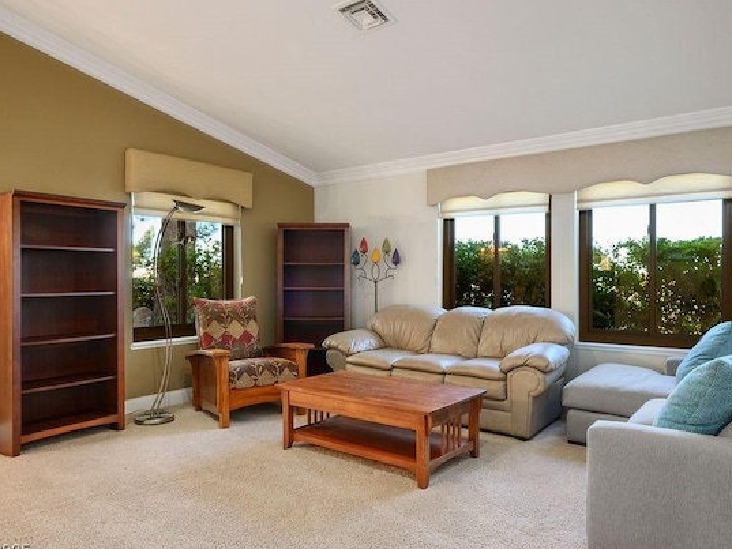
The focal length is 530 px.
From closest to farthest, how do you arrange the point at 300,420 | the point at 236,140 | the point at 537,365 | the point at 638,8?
1. the point at 638,8
2. the point at 537,365
3. the point at 300,420
4. the point at 236,140

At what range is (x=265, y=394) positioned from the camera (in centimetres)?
460

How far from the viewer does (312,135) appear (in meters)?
5.39

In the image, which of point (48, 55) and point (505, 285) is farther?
point (505, 285)

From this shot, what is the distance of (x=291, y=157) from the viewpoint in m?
6.07

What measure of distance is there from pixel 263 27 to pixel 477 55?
1.49m

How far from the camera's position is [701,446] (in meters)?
1.97

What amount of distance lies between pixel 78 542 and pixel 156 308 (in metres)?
2.85

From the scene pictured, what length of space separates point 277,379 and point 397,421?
175 centimetres

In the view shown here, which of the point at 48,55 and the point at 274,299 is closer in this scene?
the point at 48,55

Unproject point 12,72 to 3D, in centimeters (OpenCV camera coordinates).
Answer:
(-264, -151, 410)

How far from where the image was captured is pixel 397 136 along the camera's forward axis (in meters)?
5.16

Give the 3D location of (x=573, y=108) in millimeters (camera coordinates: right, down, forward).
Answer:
(1634, -1311, 4120)

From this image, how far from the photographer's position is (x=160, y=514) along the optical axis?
2.77 m

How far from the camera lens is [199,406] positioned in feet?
16.0

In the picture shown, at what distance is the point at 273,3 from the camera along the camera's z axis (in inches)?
135

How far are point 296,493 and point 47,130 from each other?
3.41 metres

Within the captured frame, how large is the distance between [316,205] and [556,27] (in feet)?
12.6

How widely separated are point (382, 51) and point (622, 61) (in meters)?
1.62

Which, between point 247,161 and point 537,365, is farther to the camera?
point 247,161

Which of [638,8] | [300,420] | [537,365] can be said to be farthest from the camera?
[300,420]

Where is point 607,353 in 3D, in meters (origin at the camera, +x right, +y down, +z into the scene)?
(2.10, 0.69, 4.53)

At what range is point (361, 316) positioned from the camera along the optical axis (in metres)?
6.17
